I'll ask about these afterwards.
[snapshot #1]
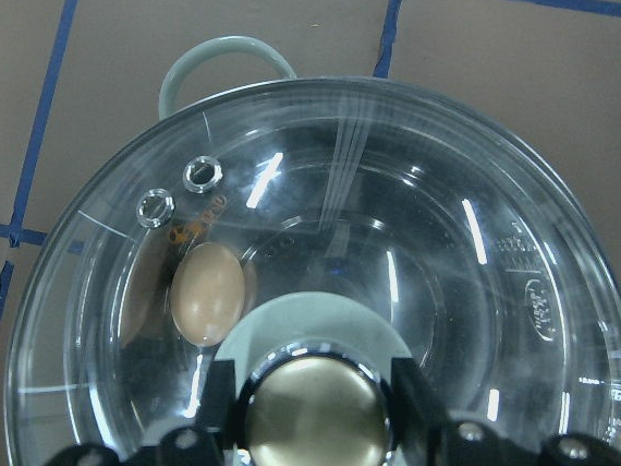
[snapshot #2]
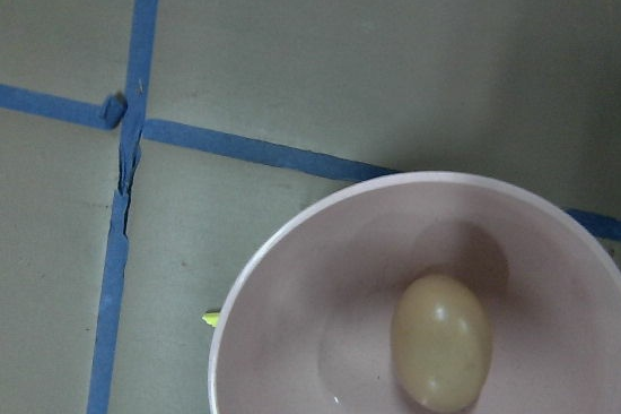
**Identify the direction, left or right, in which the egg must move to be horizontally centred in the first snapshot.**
right

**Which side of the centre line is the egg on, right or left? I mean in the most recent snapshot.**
right

